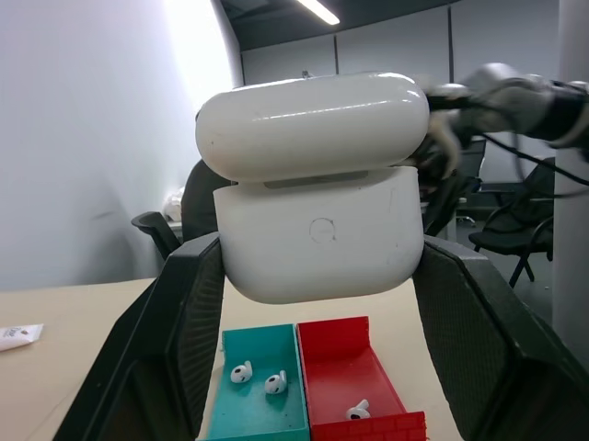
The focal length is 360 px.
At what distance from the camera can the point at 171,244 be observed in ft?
3.484

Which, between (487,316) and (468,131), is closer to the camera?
(487,316)

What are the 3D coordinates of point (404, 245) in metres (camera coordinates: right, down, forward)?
(0.027, 0.005, 0.087)

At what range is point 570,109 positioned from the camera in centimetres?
35.3

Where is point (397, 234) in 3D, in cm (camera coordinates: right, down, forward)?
(2.5, 0.3, 8.7)

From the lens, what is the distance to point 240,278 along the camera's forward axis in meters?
0.091

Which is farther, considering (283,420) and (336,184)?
(283,420)

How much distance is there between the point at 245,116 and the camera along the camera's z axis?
76 mm

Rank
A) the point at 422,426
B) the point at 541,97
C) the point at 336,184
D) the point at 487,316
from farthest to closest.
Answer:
1. the point at 541,97
2. the point at 422,426
3. the point at 336,184
4. the point at 487,316

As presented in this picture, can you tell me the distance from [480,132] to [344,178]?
0.346 metres

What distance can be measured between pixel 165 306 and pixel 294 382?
12.67 inches

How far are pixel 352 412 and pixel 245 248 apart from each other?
233 mm

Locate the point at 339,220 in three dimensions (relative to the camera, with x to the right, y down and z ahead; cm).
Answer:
(1.1, -0.1, 8.7)

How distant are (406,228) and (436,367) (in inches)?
1.26

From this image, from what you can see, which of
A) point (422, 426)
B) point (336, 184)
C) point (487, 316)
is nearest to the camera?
point (487, 316)

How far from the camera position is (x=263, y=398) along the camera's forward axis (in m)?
0.343

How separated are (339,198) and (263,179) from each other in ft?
0.060

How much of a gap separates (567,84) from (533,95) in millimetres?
53

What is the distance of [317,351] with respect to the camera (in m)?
0.400

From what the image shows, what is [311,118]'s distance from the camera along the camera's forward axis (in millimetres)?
76

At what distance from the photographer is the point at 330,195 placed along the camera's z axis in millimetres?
87

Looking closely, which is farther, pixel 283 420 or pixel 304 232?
pixel 283 420

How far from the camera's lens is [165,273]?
2.94 inches
